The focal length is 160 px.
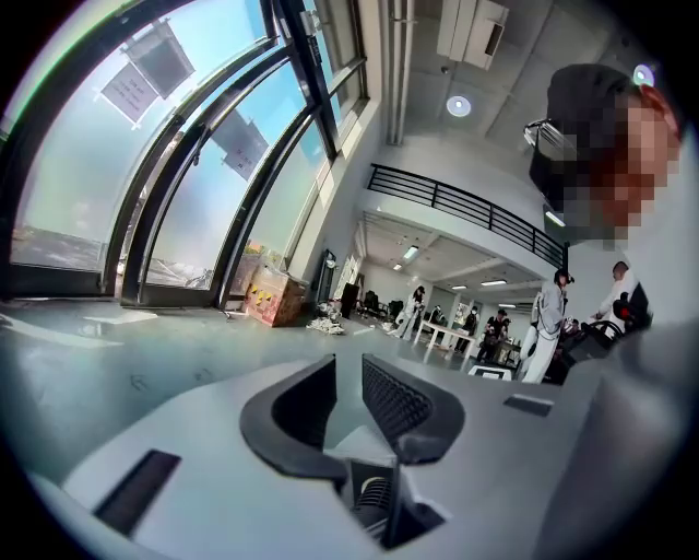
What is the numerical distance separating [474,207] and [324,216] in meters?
3.50

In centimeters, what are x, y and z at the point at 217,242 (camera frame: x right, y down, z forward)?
(-105.8, -28.9, 111.6)

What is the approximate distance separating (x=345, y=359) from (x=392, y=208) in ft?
10.11

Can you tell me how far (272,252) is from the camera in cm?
187.4

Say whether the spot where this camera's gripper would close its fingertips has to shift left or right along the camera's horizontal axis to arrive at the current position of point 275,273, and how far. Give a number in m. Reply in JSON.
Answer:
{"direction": "left", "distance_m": 0.692}

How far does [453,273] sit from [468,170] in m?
3.19

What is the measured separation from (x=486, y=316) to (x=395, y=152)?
20.332 feet

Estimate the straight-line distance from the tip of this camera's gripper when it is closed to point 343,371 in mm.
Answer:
1181

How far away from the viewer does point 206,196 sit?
2.866 feet

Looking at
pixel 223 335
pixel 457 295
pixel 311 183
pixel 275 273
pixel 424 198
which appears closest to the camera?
pixel 223 335

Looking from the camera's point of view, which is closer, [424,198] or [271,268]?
[271,268]

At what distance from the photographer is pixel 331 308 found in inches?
112.16

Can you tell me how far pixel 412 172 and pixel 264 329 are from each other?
14.164 feet

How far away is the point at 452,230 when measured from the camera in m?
3.06

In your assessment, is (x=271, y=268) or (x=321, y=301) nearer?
(x=271, y=268)

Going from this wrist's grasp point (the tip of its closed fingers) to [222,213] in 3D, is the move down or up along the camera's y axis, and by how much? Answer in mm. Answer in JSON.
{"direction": "up", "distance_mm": 557}

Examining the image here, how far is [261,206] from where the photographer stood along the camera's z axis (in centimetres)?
135.3

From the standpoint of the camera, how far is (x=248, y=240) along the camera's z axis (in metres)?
1.44

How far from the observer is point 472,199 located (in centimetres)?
315.0

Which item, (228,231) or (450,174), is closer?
(228,231)

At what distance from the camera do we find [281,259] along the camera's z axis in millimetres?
2114

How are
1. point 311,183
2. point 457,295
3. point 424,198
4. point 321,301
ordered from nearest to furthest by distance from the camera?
point 311,183 < point 321,301 < point 424,198 < point 457,295

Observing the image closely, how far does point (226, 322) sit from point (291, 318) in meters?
0.79

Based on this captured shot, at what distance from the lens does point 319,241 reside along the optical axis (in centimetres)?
233.5

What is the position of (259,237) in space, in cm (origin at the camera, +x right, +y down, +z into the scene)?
(-93.4, -42.0, 158.1)

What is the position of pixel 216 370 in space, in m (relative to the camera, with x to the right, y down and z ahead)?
(-0.608, 0.428, 0.580)

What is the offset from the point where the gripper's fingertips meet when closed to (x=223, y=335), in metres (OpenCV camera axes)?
(-0.829, 0.324, 0.787)
